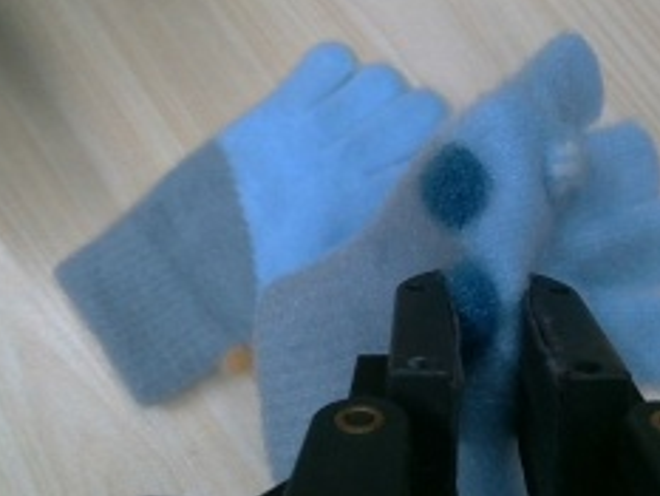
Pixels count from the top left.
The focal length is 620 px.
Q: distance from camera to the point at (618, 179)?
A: Its depth is about 10.5 cm.
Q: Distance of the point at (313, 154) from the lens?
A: I'd estimate 20.9 cm.
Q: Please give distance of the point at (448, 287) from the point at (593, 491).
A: Estimated: 3.4 cm.
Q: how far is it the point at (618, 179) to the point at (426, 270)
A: Around 4.2 cm.
